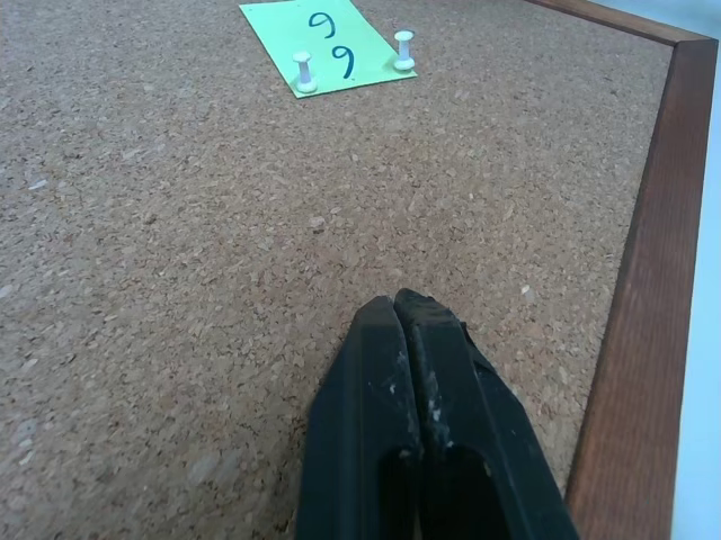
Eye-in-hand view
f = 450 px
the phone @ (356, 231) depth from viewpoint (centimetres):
not in this picture
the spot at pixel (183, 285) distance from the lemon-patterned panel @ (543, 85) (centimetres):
not visible
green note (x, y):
(328, 46)
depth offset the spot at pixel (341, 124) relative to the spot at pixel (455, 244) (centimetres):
2.7
